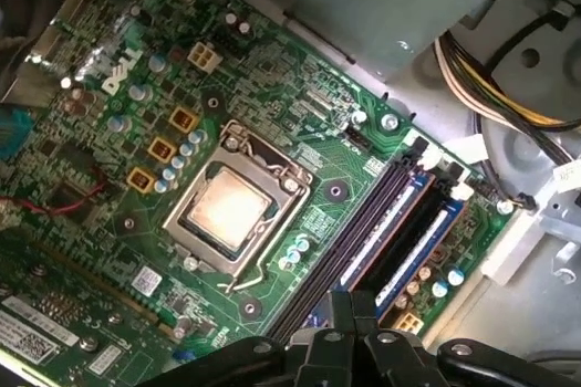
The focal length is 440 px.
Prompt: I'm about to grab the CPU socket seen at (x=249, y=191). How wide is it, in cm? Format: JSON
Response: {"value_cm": 5.0}

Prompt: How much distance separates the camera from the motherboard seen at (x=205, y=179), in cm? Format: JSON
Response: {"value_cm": 21.6}

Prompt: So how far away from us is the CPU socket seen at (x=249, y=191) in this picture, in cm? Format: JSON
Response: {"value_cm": 21.5}

